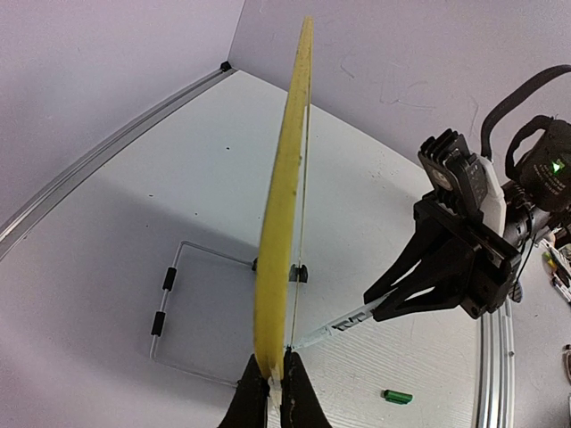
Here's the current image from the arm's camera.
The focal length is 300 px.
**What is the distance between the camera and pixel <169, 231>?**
15 inches

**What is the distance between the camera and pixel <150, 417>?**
10 inches

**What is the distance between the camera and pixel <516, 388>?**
15 inches

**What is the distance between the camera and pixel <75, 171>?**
16 inches

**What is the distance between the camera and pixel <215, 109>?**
23 inches

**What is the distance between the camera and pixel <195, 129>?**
21 inches

